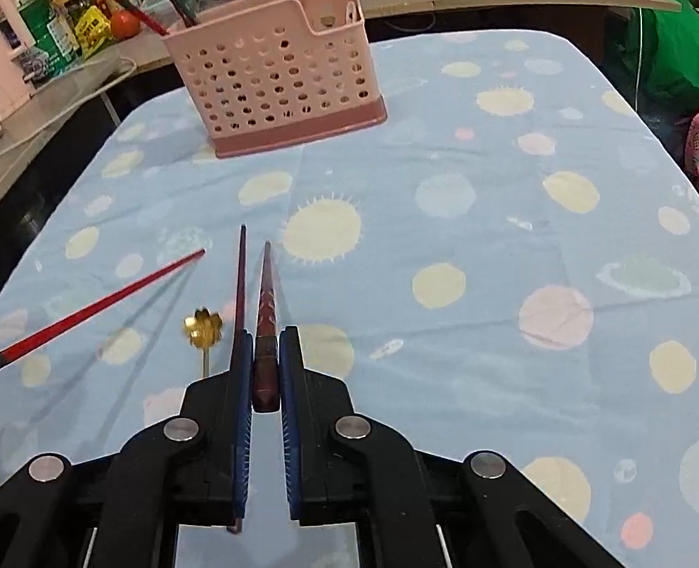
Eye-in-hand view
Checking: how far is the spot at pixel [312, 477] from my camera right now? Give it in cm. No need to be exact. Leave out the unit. 7
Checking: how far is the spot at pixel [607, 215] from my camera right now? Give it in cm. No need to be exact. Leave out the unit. 28
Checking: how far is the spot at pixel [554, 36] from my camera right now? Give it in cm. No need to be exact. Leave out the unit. 49
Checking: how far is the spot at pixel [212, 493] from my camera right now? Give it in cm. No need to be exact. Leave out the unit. 7
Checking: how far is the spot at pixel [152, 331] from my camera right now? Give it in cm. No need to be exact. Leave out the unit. 30
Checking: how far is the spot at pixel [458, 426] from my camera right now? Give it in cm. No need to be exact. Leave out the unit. 22
